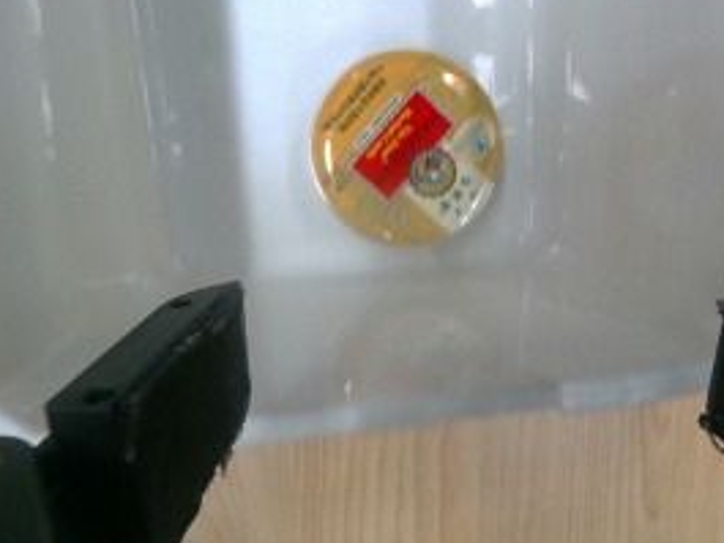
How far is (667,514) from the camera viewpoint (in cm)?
28.9

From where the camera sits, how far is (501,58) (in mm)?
238

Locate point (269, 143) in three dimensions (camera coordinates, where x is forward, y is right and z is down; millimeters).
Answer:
(238, -35, -50)

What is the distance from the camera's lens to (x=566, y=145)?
0.782 ft

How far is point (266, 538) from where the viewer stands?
0.272m

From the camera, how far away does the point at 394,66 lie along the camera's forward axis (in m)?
0.214

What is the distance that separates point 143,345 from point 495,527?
25.2 centimetres

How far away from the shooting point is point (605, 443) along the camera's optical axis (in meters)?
0.277

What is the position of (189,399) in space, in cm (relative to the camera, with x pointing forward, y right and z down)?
(8.0, -2.2, 1.7)

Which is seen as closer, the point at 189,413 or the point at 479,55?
the point at 189,413

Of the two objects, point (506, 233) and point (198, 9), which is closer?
point (198, 9)

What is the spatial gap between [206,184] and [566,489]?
0.716 feet

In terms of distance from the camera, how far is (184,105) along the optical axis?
0.767 ft

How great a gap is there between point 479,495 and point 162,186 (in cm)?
19.7

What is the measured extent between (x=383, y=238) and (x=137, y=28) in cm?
11.7

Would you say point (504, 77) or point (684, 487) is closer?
point (504, 77)

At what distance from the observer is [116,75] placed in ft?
0.742

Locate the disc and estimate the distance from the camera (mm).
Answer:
[408, 145], 218 mm
